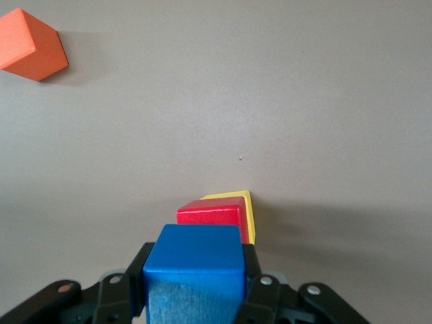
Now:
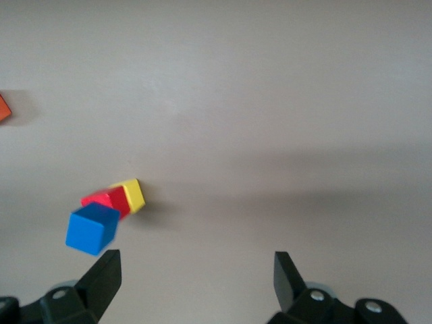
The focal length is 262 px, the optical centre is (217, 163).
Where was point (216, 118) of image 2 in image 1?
[412, 101]
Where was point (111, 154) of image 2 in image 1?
[211, 144]
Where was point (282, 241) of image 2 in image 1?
out of view
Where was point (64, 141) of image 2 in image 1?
[138, 115]
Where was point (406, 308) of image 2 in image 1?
out of view
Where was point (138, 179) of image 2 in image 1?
[250, 191]
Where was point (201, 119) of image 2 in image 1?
[383, 101]
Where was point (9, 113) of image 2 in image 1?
[66, 64]
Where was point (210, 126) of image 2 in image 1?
[399, 114]
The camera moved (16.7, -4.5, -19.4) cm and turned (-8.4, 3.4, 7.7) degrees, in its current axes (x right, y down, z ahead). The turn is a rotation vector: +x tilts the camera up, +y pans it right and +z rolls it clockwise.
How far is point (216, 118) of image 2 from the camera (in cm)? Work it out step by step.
Match in image 1: (412, 101)
Lens distortion: small
Without the rotation = (412, 101) rotated by (8.4, -3.4, -7.7) degrees = (386, 37)
Disparity in x = 386 − 216 = 170 px
Pixels from centre = 386 − 217 = 169 px
Depth = (focal length × move right − pixels from centre × move ahead) / disparity = (262 × 16.7 − 169 × (-19.4)) / 170 = (4375.4 − (-3278.6)) / 170 = 7654 / 170 = 45.0 cm
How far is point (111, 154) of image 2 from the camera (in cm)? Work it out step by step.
Match in image 1: (211, 144)
Lens distortion: small
Without the rotation = (211, 144) rotated by (8.4, -3.4, -7.7) degrees = (190, 107)
Disparity in x = 190 − 111 = 79 px
Pixels from centre = 190 − 217 = -27 px
Depth = (focal length × move right − pixels from centre × move ahead) / disparity = (262 × 16.7 − (-27) × (-19.4)) / 79 = (4375.4 − 523.8) / 79 = 3851.6 / 79 = 48.8 cm
